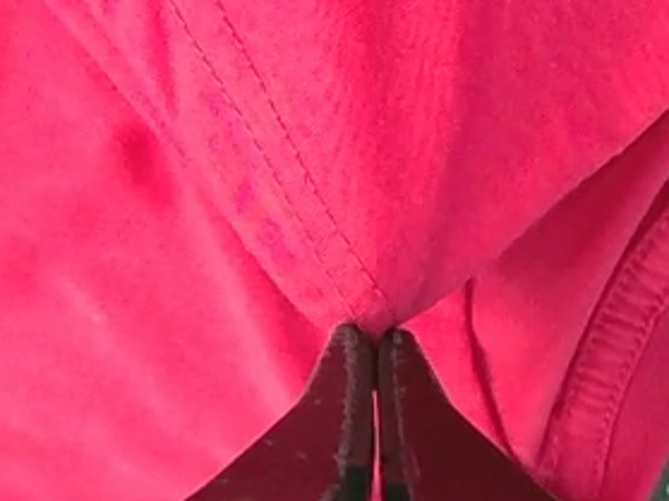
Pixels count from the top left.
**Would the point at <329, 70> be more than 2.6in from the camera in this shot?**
Yes

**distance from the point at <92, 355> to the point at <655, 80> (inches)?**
Somewhere around 5.2in.

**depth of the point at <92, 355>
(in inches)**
That's 8.2in.

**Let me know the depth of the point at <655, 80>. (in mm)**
144mm, roughly.

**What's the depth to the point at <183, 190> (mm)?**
Roughly 185mm from the viewpoint.

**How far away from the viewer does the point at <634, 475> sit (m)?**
Roughly 0.183m.

